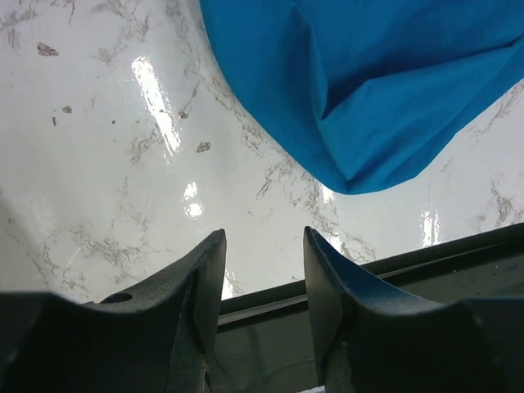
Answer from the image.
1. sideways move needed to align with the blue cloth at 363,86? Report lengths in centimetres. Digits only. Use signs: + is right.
5.7
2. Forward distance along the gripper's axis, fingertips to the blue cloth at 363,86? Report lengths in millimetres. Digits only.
85
